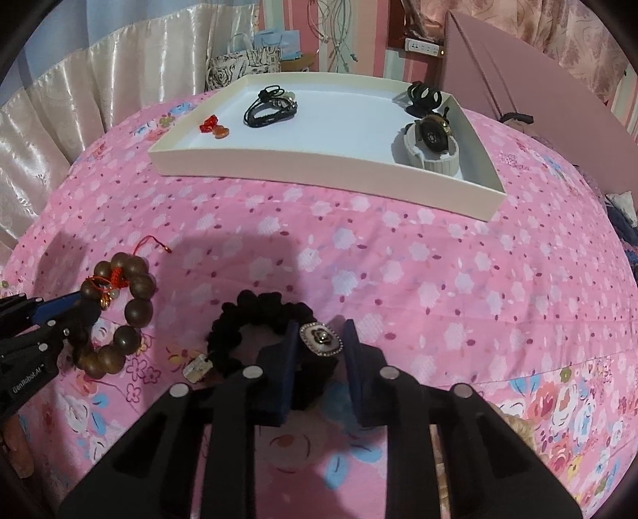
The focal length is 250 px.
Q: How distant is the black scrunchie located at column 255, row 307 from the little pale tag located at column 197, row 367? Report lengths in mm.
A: 45mm
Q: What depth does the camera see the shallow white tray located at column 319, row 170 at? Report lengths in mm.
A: 177mm
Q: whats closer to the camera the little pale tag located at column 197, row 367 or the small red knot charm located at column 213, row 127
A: The little pale tag
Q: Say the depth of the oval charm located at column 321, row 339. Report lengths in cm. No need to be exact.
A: 11cm
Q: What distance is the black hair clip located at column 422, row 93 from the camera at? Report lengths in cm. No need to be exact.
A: 26cm
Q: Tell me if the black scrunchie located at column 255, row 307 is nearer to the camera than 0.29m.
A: Yes
